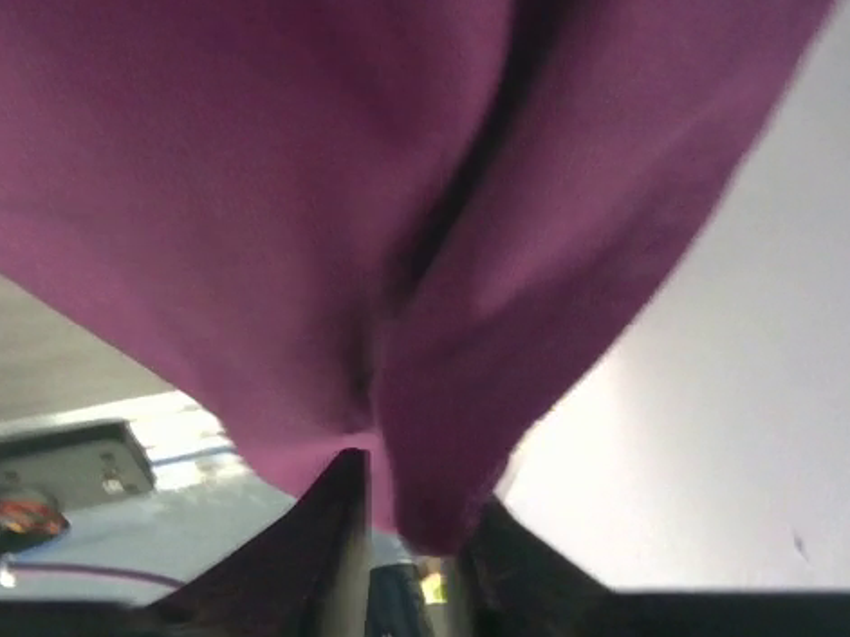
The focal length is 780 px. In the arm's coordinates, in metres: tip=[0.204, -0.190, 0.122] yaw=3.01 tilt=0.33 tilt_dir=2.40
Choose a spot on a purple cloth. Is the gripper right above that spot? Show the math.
Purple cloth: at (343, 159)
Going straight down, the gripper lands at: (357, 325)
Offset right in the picture ≈ 0.004 m
Offset up in the picture ≈ 0.027 m
Picture right, in the arm's axes = (cos(yaw), sin(yaw)) = (cos(3.01), sin(3.01)) = (-0.991, 0.131)
Picture up, in the arm's axes = (-sin(yaw), cos(yaw)) = (-0.131, -0.991)
Move = offset right × picture right + offset up × picture up = 0.004 × (-0.991, 0.131) + 0.027 × (-0.131, -0.991) = (-0.008, -0.026) m
Target = tip + move = (0.204, -0.190) + (-0.008, -0.026) = (0.196, -0.216) m
Length of the move = √((-0.008)² + (-0.026)²) = 0.027 m
Lined up (within 0.02 m)? 0.027 ≥ 0.02, so no
